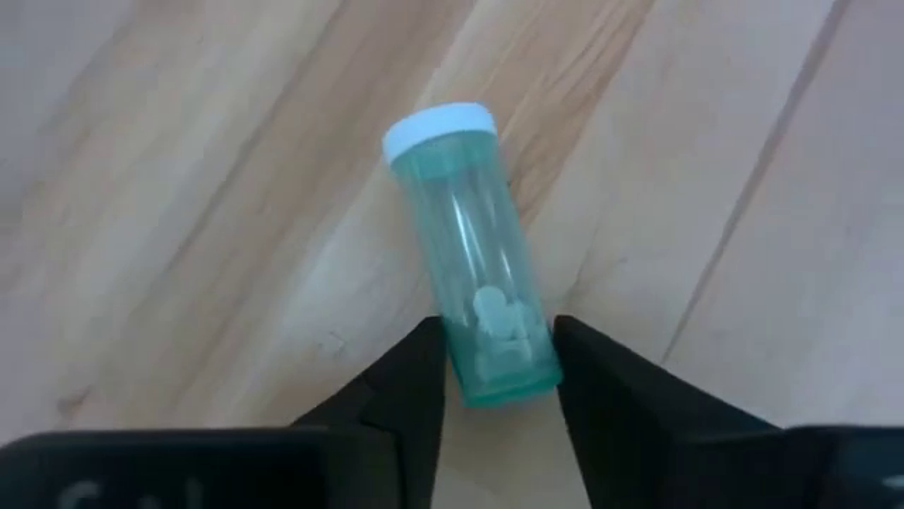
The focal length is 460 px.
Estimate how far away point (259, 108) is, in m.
0.125
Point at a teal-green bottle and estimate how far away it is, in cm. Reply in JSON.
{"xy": [473, 255], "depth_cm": 9.9}
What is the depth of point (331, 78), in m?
0.126
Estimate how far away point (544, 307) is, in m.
0.114
